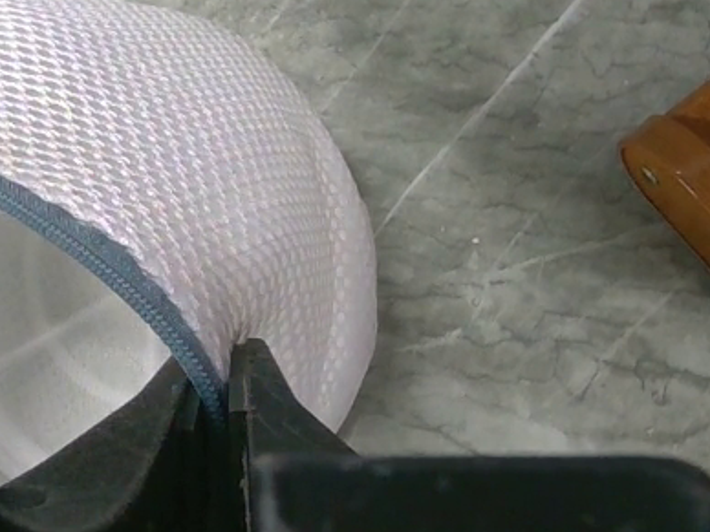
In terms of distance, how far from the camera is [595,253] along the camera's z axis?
0.783 ft

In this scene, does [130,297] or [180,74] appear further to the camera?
[180,74]

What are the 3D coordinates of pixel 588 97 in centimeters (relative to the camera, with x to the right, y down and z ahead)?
(6.7, -5.0, 24.3)

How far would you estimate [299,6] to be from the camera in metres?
0.26

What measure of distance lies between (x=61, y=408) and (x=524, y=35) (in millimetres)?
176

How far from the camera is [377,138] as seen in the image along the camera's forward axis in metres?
0.25

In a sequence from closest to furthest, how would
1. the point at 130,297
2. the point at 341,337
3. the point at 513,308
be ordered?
the point at 130,297 → the point at 341,337 → the point at 513,308

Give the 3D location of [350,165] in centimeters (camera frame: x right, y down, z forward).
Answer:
(-0.2, -3.2, 25.4)

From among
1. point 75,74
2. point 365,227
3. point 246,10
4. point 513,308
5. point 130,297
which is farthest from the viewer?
point 246,10

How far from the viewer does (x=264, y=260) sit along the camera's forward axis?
0.509ft

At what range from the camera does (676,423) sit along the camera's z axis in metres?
0.23

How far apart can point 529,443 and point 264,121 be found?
12.4cm

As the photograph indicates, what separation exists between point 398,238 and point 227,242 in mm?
109

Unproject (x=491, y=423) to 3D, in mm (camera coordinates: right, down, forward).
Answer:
(39, 46, 240)

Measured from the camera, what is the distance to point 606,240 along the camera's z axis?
238 mm

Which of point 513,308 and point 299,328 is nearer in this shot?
point 299,328

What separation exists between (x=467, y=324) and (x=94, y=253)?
0.15m

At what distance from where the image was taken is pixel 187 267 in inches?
5.30

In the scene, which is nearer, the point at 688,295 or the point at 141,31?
the point at 141,31

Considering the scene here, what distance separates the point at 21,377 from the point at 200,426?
0.13 meters

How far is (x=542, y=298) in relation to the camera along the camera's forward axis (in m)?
0.24

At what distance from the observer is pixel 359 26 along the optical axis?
0.846ft
